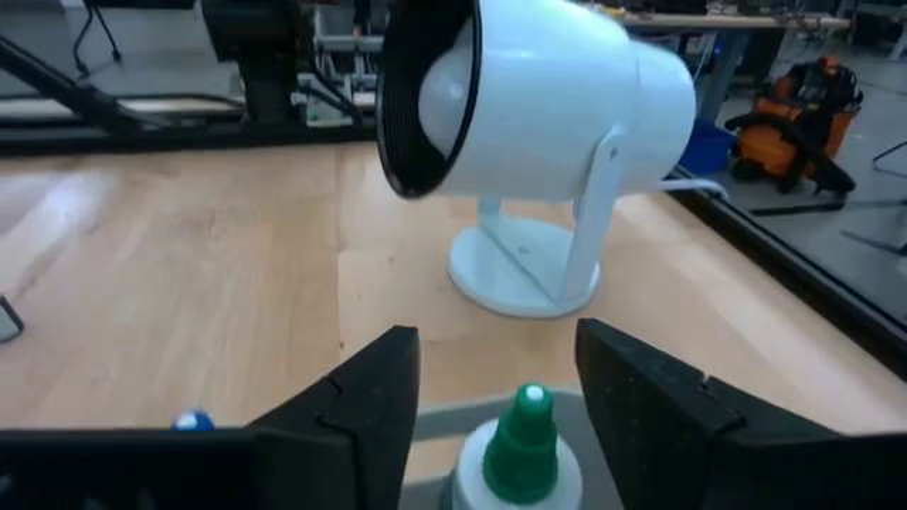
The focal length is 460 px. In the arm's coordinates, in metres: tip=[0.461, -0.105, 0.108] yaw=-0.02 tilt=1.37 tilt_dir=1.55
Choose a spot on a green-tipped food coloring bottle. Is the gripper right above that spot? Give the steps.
Green-tipped food coloring bottle: pixel (522, 434)
Where the gripper would land: below the picture
Error right in the picture ≈ 0.004 m
Error up in the picture ≈ -0.017 m (measured in the arm's xy plane; from this camera angle, the point appears above the landing spot)
Picture right, in the arm's axes = (cos(yaw), sin(yaw)) = (cos(-0.02), sin(-0.02)) = (1.000, -0.020)
Picture up, in the arm's axes = (-sin(yaw), cos(yaw)) = (0.020, 1.000)
Move = error right · picture right + error up · picture up = 0.004 · (1.000, -0.020) + (-0.017) · (0.020, 1.000) = (0.004, -0.017) m
Target = tip + move = (0.461, -0.105) + (0.004, -0.017) = (0.465, -0.122) m
Length of the move = √(0.004² + (-0.017)²) = 0.017 m
Lined up (within 0.02 m)? 0.017 < 0.02, so yes
